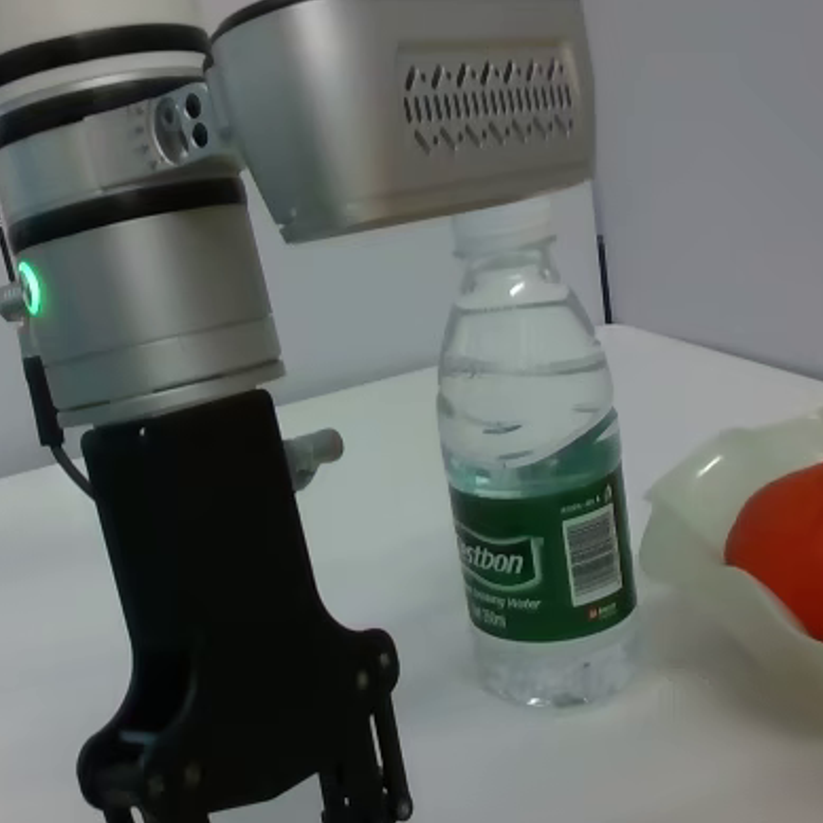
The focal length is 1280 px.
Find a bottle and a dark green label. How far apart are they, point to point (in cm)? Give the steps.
Bottle: pixel (532, 451), depth ≈ 40.9 cm
Dark green label: pixel (546, 559), depth ≈ 41.9 cm
Gap across the image ≈ 3.6 cm
Depth gap = 41.9 − 40.9 = 1.0 cm
Distance = √(gap across the image² + depth gap²) = √(3.6² + 1.0²) = 3.7 cm
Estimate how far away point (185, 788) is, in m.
0.279
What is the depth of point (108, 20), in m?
0.270
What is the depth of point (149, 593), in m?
0.288
